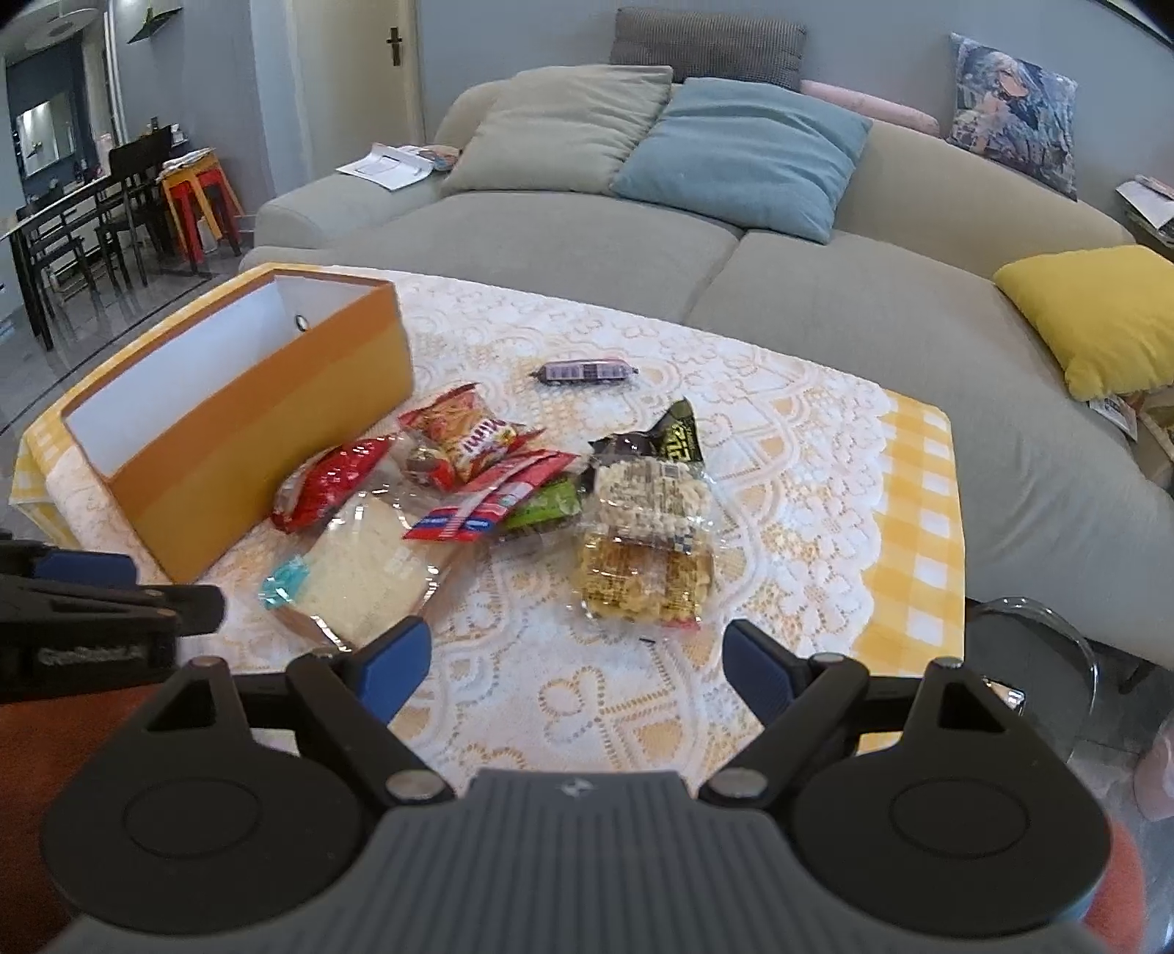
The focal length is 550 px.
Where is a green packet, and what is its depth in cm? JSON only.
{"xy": [556, 501], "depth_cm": 36.1}
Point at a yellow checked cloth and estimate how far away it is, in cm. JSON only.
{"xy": [833, 472], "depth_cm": 42.5}
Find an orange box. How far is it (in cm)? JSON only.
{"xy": [287, 365], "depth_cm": 36.0}
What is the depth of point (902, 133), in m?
0.852
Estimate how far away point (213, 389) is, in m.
0.489
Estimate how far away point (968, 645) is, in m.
0.448
